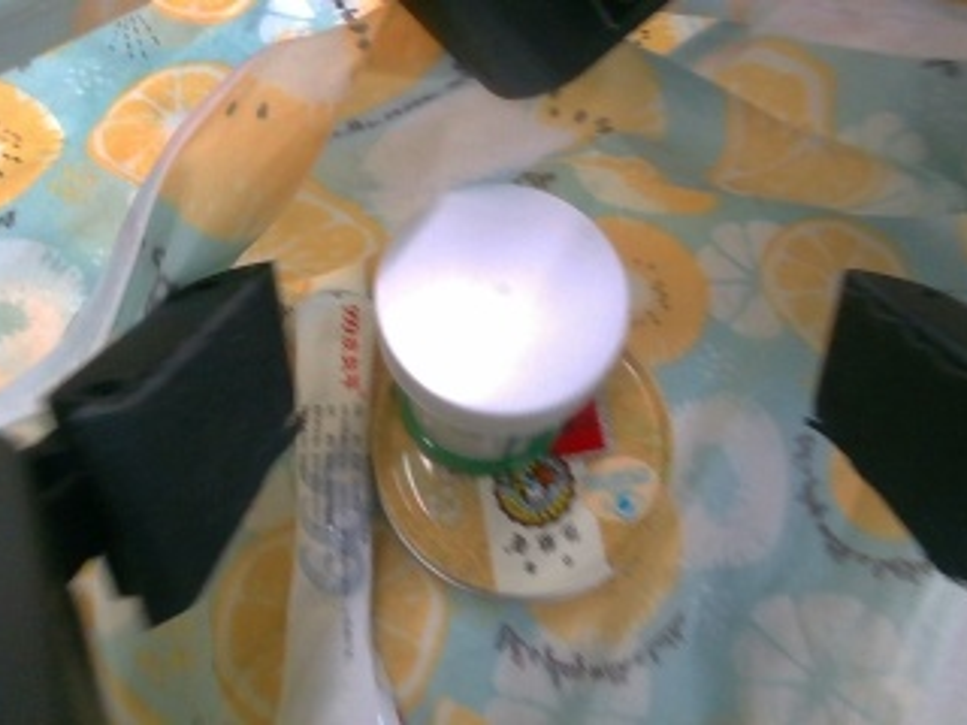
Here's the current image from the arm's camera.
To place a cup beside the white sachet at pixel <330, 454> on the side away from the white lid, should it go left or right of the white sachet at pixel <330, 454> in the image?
left
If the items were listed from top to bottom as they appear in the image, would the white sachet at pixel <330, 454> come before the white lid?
no
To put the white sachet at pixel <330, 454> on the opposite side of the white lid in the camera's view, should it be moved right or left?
right
